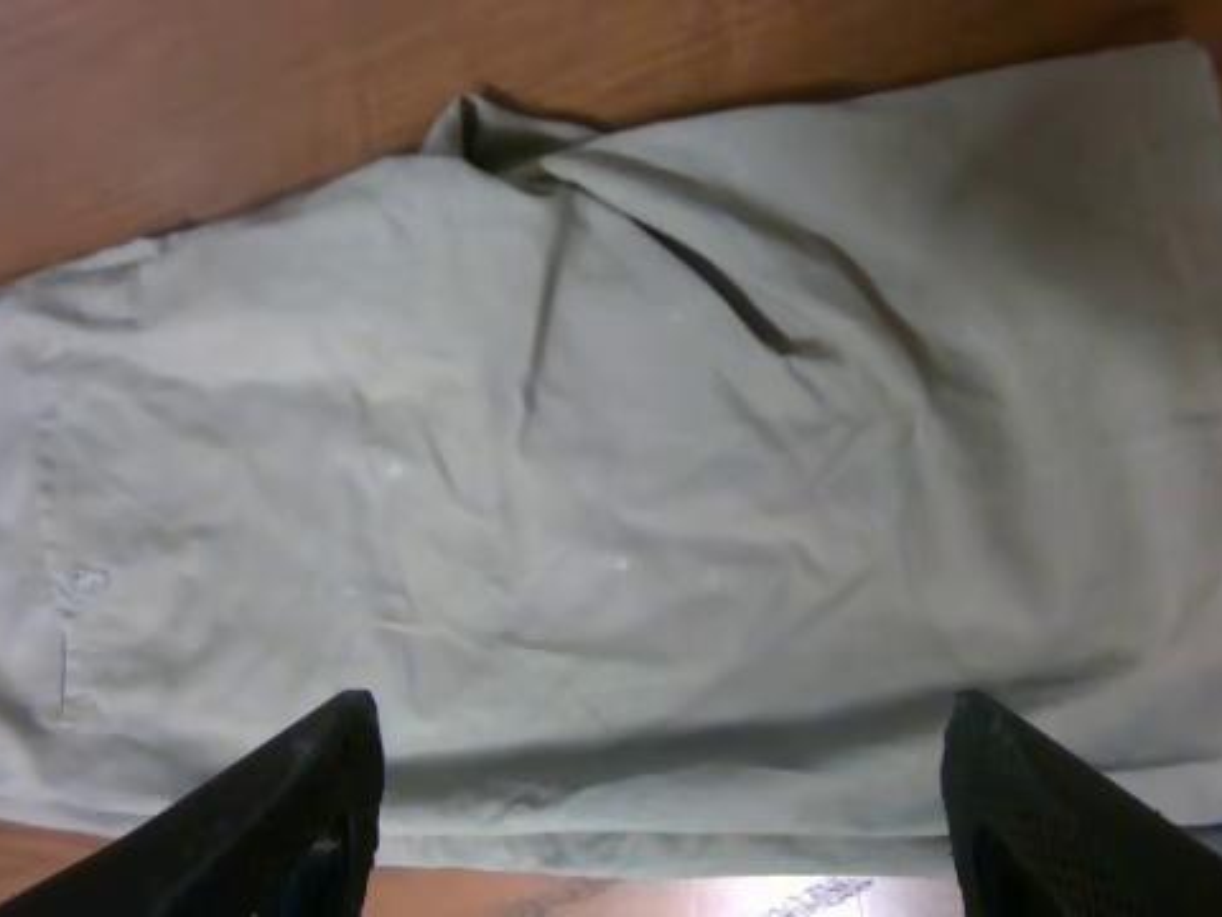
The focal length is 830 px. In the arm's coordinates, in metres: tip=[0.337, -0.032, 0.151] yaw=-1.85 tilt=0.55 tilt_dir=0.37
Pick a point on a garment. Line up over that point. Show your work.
Garment: pixel (670, 441)
Where the gripper would land: (849, 573)
Offset right in the picture ≈ -0.056 m
Offset up in the picture ≈ 0.039 m
Picture right, in the arm's axes = (cos(yaw), sin(yaw)) = (cos(-1.85), sin(-1.85)) = (-0.276, -0.961)
Picture up, in the arm's axes = (-sin(yaw), cos(yaw)) = (0.961, -0.276)
Move = offset right * picture right + offset up * picture up = -0.056 * (-0.276, -0.961) + 0.039 * (0.961, -0.276) = (0.053, 0.043) m
Target = tip + move = (0.337, -0.032) + (0.053, 0.043) = (0.390, 0.011) m
Length of the move = sqrt(0.053^2 + 0.043^2) = 0.068 m
Lined up to begin with (within 0.02 m)? 0.068 >= 0.02, so no
